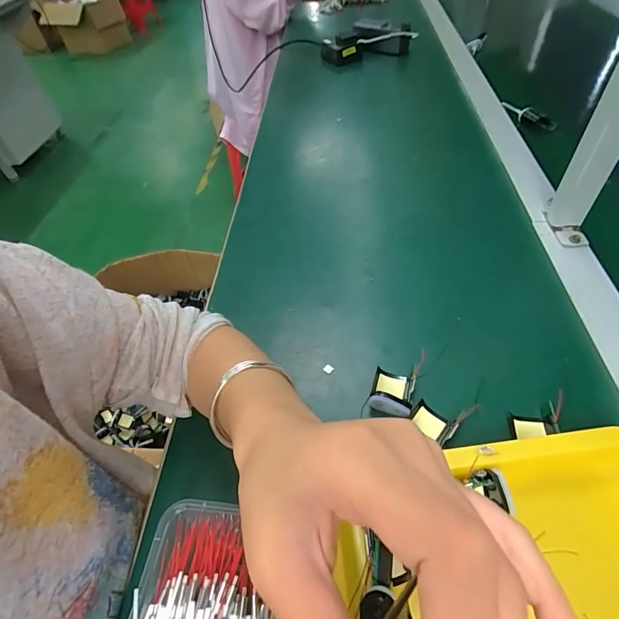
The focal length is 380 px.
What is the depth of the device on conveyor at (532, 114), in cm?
64.8
